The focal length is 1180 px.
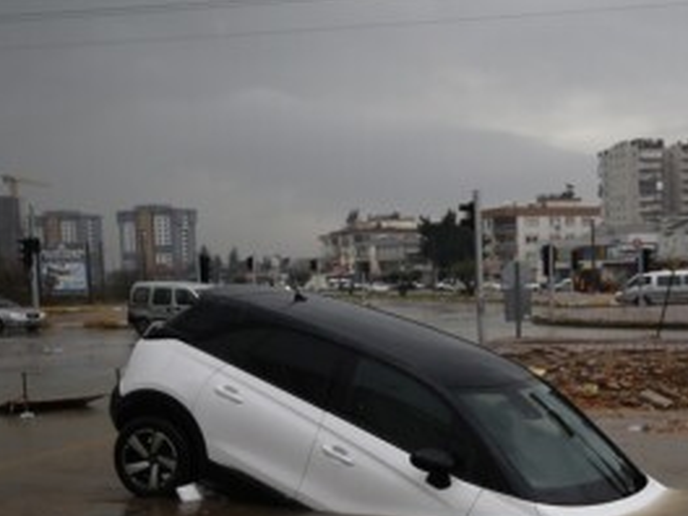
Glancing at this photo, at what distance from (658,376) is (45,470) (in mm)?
10724

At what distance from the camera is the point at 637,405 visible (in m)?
15.4

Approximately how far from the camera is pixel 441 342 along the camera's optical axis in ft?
26.8

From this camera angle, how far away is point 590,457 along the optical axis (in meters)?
7.71

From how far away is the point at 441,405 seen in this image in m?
7.19

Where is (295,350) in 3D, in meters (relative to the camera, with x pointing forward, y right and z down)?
(7.83, -0.31, 0.62)

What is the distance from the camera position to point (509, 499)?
7.00m

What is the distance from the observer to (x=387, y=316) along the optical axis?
8.84m

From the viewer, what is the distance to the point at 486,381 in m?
7.50

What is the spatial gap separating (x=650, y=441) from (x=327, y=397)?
5.48m

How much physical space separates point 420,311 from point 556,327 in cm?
1625

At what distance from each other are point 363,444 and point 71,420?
7.90 metres

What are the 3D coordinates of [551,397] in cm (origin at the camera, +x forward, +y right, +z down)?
(793, 142, 96)

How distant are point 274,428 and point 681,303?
167 feet

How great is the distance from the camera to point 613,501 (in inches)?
293

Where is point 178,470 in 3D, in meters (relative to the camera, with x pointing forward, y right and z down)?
(8.16, -1.14, 1.48)

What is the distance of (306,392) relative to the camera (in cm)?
766
